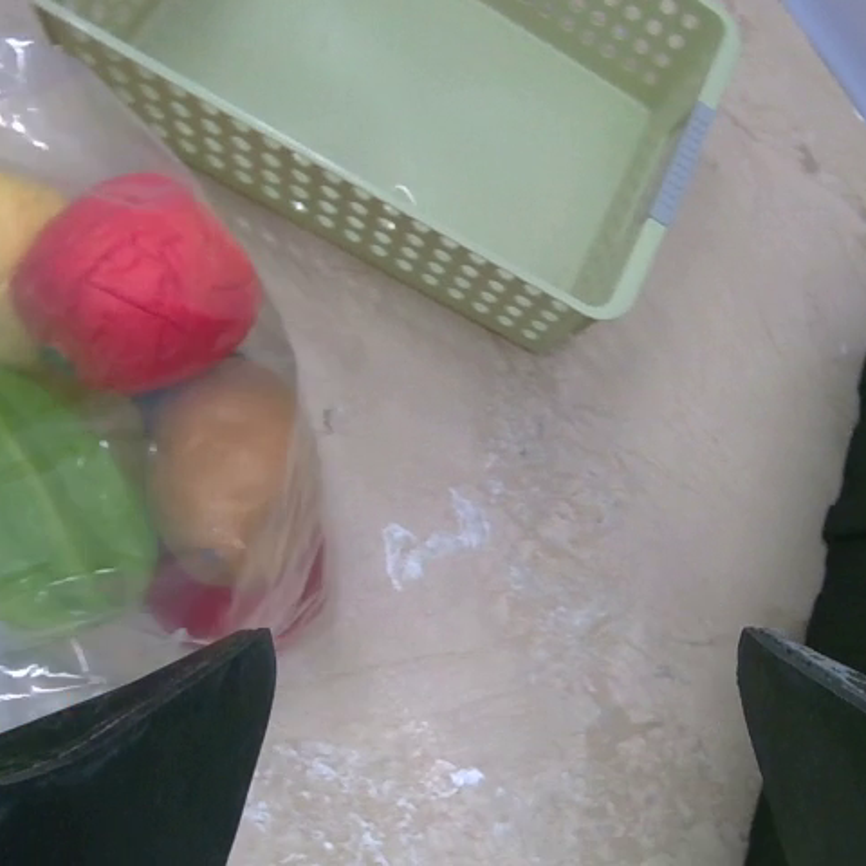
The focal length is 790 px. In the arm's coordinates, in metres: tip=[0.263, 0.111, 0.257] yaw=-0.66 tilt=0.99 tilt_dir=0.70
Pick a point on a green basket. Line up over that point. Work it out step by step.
Green basket: at (468, 134)
Where the gripper would land: (348, 628)
Error right in the picture ≈ 0.057 m
Error up in the picture ≈ 0.279 m
Picture right, in the arm's axes = (cos(yaw), sin(yaw)) = (cos(-0.66), sin(-0.66)) = (0.790, -0.613)
Picture up, in the arm's axes = (-sin(yaw), cos(yaw)) = (0.613, 0.790)
Move = error right · picture right + error up · picture up = 0.057 · (0.790, -0.613) + 0.279 · (0.613, 0.790) = (0.216, 0.185) m
New position = tip + move = (0.263, 0.111) + (0.216, 0.185) = (0.479, 0.296) m
Length of the move = √(0.216² + 0.185²) = 0.284 m
Lined up before moving (within 0.02 m)? 0.284 ≥ 0.02, so no
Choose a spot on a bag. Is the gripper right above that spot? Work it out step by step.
Bag: at (65, 455)
Where the gripper would land: (348, 628)
Error right in the picture ≈ -0.104 m
Error up in the picture ≈ 0.054 m
Picture right, in the arm's axes = (cos(yaw), sin(yaw)) = (cos(-0.66), sin(-0.66)) = (0.790, -0.613)
Picture up, in the arm's axes = (-sin(yaw), cos(yaw)) = (0.613, 0.790)
Move = error right · picture right + error up · picture up = -0.104 · (0.790, -0.613) + 0.054 · (0.613, 0.790) = (-0.049, 0.106) m
New position = tip + move = (0.263, 0.111) + (-0.049, 0.106) = (0.214, 0.217) m
Length of the move = √((-0.049)² + 0.106²) = 0.117 m
Lined up (within 0.02 m)? 0.117 ≥ 0.02, so no
